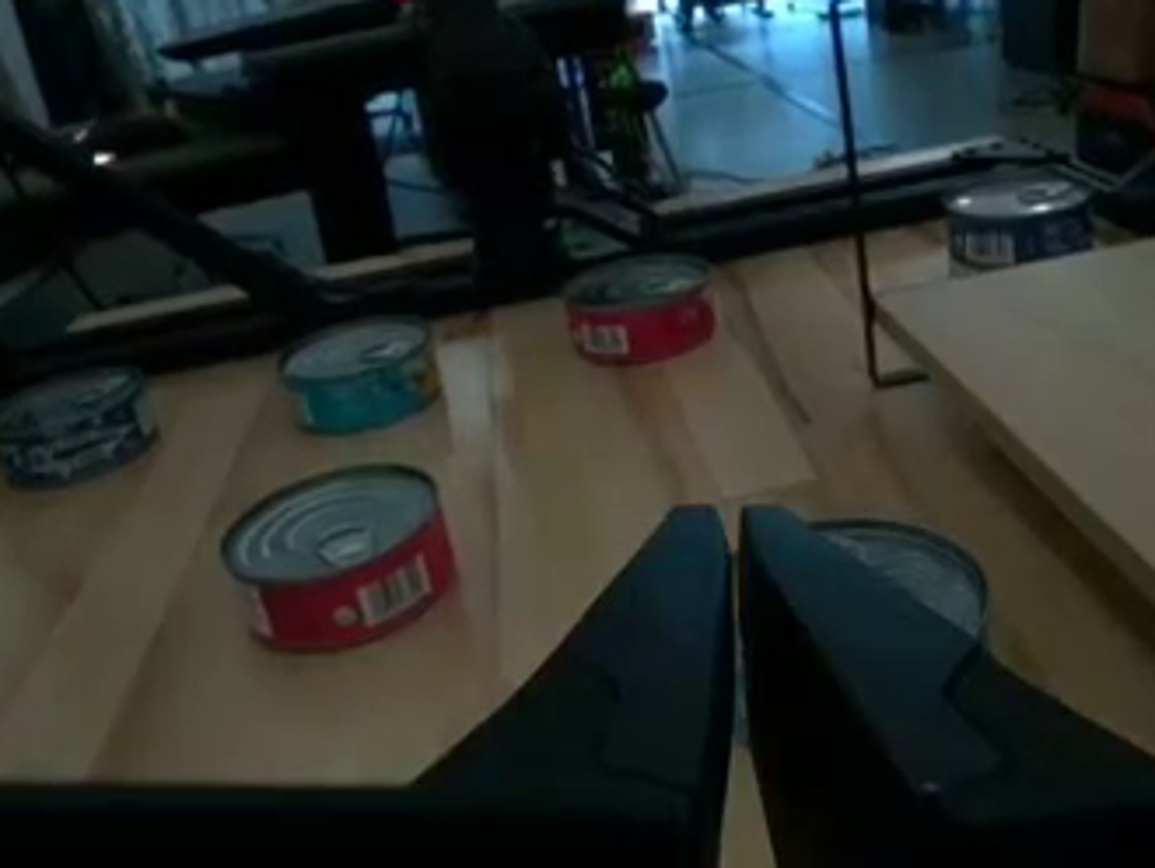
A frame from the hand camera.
Measured from the camera, the red-labelled tin at (337, 551) is 41.9 centimetres away.
To fit around the red-labelled tin at (337, 551), the fingers should spread 7.5 centimetres.
The depth of the blue-sided tin at (358, 372) is 59.3 centimetres.
